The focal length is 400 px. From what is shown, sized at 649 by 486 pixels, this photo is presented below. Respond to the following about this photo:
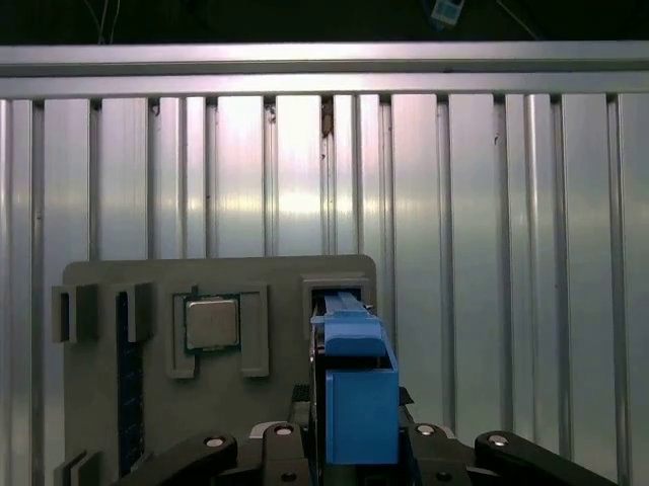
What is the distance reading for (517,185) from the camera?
0.279m

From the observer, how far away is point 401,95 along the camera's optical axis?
0.279m

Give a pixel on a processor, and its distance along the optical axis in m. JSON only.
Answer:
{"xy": [213, 322], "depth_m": 0.256}

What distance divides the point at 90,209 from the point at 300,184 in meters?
0.146

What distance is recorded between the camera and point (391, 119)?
0.279 meters

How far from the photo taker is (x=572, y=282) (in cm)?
27.7

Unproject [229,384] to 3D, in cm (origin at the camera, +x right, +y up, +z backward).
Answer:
(-6.1, -9.0, -26.4)

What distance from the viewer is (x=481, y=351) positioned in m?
0.275

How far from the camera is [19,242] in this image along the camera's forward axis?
10.77 inches

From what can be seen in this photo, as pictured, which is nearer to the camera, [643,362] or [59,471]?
[59,471]

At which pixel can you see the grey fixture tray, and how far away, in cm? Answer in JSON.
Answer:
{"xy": [122, 278], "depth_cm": 26.4}

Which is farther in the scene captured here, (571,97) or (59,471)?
(571,97)

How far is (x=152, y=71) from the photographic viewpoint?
282 mm

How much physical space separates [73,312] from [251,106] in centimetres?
17.5

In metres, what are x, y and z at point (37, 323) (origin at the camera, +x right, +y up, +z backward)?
(-0.195, -0.052, -0.272)

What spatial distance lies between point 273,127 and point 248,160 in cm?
2.9

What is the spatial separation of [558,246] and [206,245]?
24.4 centimetres

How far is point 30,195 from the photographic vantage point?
0.274 metres
